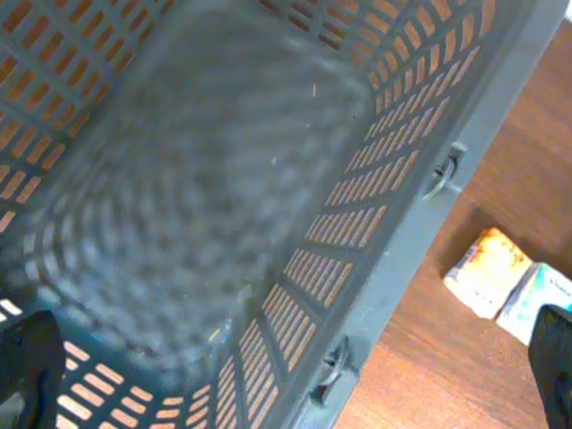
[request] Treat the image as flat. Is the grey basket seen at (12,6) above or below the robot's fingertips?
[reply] above
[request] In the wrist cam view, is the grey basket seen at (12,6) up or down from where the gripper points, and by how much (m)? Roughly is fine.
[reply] 0.03 up
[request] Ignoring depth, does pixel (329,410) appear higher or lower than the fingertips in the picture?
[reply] lower
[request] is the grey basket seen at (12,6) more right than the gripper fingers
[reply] no
